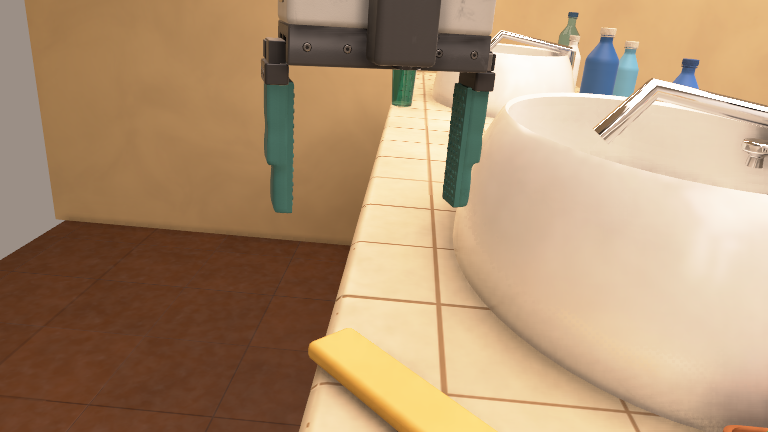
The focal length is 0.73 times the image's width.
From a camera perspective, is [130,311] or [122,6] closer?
[130,311]

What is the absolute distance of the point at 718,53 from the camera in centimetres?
239.5

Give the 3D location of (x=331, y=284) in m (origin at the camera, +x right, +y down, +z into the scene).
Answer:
(-0.223, 0.291, 2.410)

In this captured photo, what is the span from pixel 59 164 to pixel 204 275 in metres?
1.009

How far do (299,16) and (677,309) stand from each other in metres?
0.286

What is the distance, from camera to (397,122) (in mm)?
1209

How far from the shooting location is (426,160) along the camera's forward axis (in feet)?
3.057

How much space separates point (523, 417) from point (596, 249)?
0.124 m

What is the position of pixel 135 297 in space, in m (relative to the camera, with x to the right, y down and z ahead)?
(-0.962, 0.316, 2.196)

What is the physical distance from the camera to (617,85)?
4.706ft

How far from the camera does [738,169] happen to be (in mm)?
677

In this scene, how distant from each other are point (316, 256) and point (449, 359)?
7.473ft

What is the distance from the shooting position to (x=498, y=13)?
2.390 m

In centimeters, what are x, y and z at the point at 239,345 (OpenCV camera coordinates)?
(-49.7, 44.5, 194.8)

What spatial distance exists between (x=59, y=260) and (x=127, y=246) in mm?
281

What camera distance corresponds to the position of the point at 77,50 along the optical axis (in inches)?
100.20

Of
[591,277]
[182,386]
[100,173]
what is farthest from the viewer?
[100,173]

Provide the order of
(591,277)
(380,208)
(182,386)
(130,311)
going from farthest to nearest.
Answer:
(130,311) → (182,386) → (380,208) → (591,277)

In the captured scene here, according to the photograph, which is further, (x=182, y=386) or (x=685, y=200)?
(x=182, y=386)

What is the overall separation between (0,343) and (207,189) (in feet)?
3.652

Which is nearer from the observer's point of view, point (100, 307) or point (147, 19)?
point (100, 307)

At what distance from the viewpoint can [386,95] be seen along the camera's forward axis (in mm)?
2536

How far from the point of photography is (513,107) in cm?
66.7
